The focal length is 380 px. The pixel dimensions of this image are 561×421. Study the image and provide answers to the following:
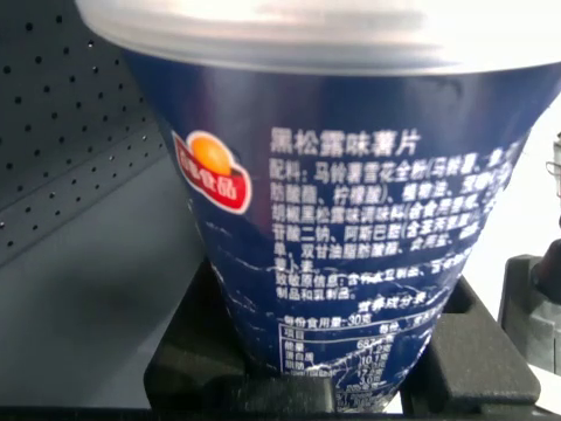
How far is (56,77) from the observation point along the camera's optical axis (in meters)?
0.319

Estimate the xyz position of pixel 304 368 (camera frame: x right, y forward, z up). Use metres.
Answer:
(0.004, 0.065, -0.027)

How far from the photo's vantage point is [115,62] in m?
0.369

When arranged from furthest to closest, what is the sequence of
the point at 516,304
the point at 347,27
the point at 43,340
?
the point at 516,304, the point at 43,340, the point at 347,27

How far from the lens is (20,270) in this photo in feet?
1.139

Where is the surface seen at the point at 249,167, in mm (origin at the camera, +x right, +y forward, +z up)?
(-3, 41, 5)

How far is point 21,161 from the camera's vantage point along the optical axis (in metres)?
0.325

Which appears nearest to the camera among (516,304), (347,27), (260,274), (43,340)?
(347,27)

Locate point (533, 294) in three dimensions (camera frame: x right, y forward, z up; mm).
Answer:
(351, 518, -116)

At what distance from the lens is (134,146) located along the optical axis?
44.9 cm

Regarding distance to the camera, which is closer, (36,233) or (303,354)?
(303,354)

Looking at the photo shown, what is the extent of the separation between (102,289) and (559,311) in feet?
1.827

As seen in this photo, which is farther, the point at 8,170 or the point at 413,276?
the point at 8,170

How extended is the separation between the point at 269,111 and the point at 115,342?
1.086 ft

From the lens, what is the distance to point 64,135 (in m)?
0.352

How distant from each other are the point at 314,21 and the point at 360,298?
0.035 meters

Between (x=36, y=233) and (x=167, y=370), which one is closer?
(x=167, y=370)

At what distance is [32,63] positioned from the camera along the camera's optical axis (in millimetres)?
295

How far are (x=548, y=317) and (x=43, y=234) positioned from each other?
60.7cm

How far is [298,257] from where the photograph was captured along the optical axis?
0.048 m

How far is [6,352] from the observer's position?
0.968ft

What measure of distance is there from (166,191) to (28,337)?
20.4 centimetres

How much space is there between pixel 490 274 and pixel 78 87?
568 mm
